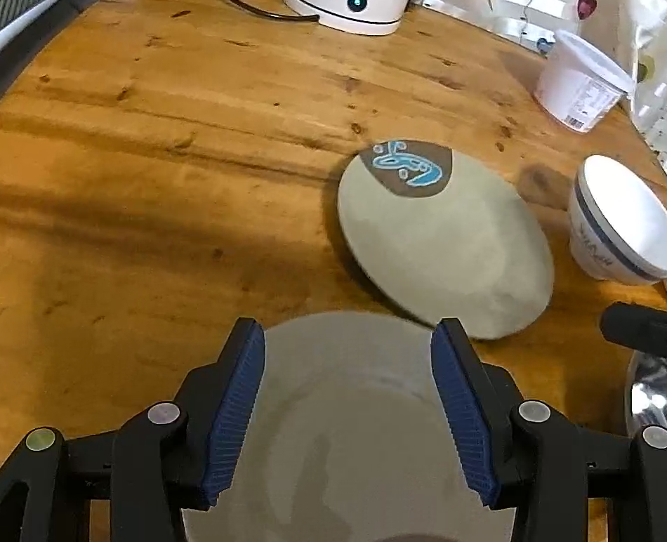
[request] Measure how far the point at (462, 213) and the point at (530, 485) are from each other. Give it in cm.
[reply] Roughly 23.6 cm.
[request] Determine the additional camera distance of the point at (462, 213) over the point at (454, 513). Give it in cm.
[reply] Roughly 10.9 cm.
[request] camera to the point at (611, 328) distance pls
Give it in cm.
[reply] Roughly 17.3 cm.
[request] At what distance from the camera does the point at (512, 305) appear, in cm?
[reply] Roughly 24.2 cm.
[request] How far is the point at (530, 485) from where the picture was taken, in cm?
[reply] Roughly 6.4 cm.
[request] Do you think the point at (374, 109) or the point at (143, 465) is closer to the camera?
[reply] The point at (143, 465).
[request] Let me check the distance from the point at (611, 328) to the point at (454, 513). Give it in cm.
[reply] Roughly 11.3 cm.
